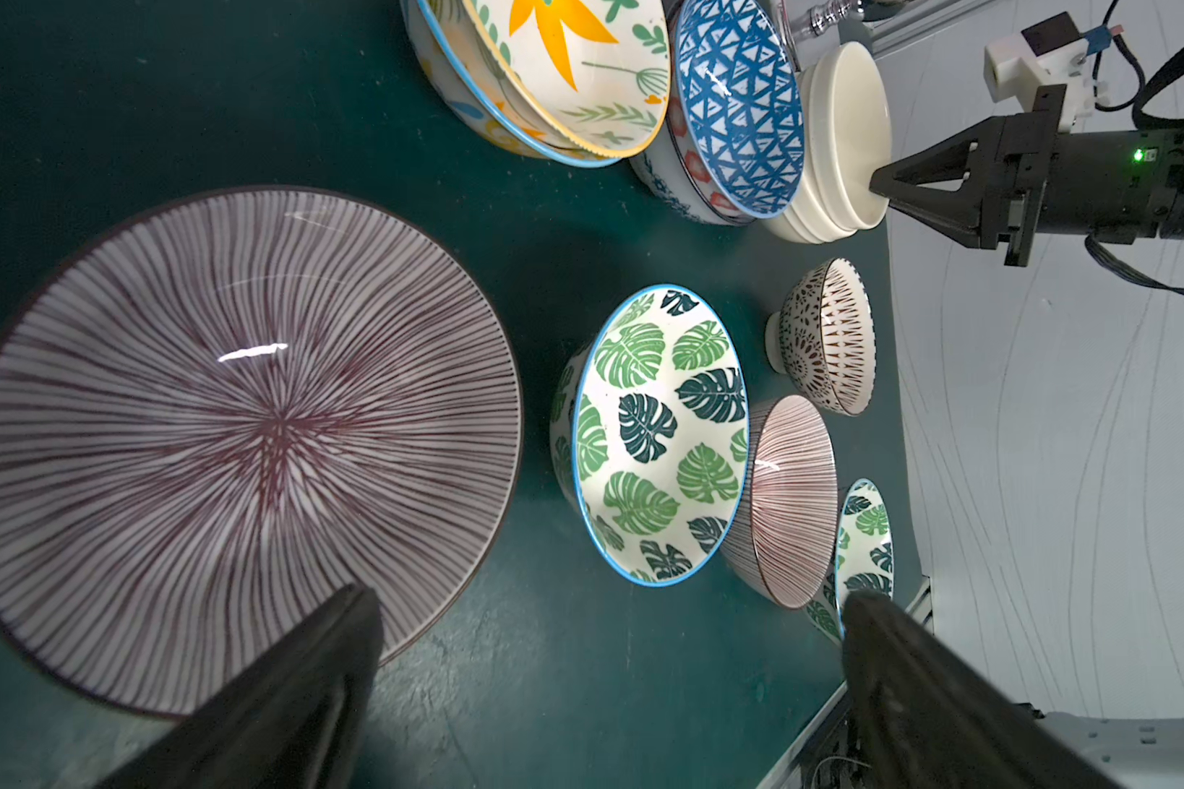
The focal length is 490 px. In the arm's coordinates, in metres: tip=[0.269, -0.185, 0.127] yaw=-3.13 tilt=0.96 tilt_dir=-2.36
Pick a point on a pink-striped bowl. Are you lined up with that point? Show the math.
Pink-striped bowl: pixel (241, 439)
Going straight down, the gripper lands at: (453, 554)
Offset right in the image ≈ -0.046 m
Offset up in the image ≈ 0.031 m
Image right, in the arm's axes = (cos(yaw), sin(yaw)) = (cos(-3.13), sin(-3.13)) = (-1.000, -0.012)
Image up, in the arm's axes = (-sin(yaw), cos(yaw)) = (0.012, -1.000)
Move = offset right × image right + offset up × image up = -0.046 × (-1.000, -0.012) + 0.031 × (0.012, -1.000) = (0.046, -0.030) m
New position = tip + move = (0.269, -0.185) + (0.046, -0.030) = (0.315, -0.215) m
Distance to move = √(0.046² + (-0.030)²) = 0.055 m
Lined up (within 0.02 m)? 0.055 ≥ 0.02, so no
